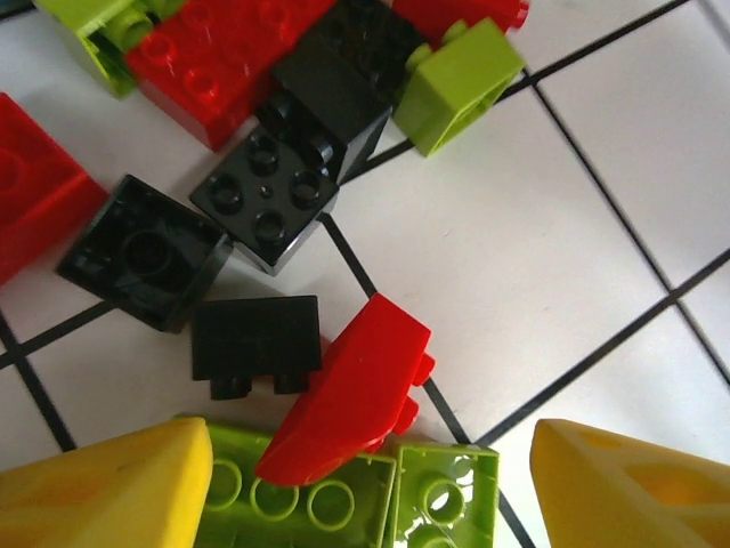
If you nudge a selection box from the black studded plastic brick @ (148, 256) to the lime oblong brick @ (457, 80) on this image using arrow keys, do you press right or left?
Right

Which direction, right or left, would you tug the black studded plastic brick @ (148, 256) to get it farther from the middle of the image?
Left

